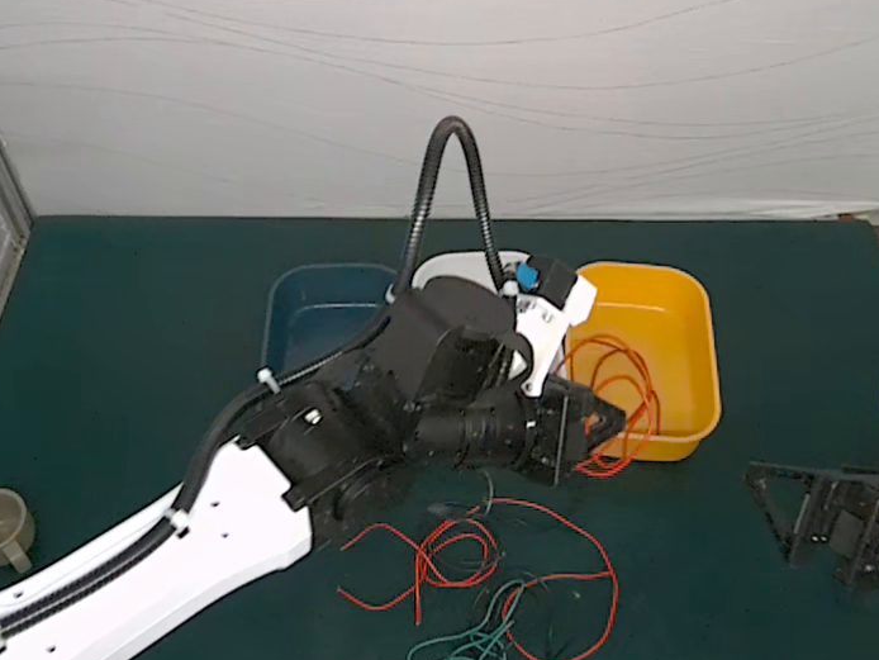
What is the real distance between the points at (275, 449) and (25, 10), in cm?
73.6
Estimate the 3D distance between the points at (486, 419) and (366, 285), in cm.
53.5
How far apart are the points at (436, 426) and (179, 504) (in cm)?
14.5
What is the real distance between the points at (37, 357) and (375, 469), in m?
0.725
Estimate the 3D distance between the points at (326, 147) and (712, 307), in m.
0.510
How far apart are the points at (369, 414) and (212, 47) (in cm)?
66.1
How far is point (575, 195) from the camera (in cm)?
123.9
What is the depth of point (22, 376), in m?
1.078
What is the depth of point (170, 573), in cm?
45.3
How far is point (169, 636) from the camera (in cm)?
48.0
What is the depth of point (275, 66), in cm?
108.0
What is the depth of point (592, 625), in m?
0.876
